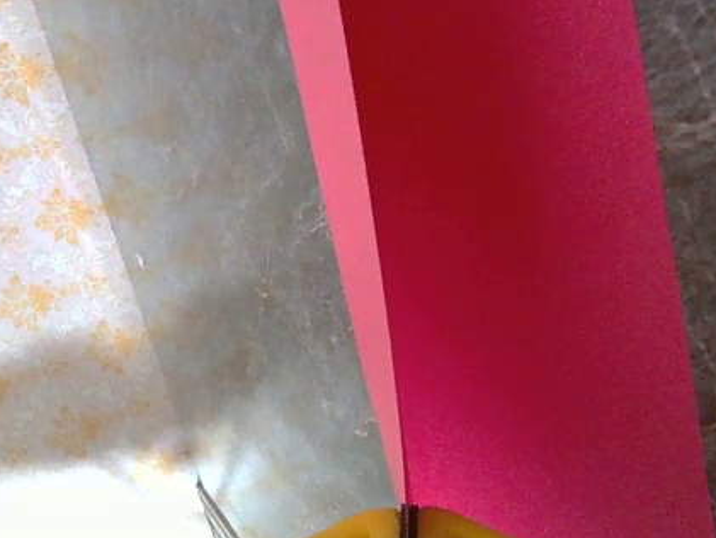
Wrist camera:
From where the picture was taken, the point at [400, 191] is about 104 mm away.
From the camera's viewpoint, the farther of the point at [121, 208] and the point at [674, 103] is the point at [121, 208].
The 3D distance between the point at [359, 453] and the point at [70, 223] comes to 574 mm.
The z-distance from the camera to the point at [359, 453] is 212 mm.
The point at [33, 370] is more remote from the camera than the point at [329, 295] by 494 mm.
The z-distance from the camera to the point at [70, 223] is 697 mm.
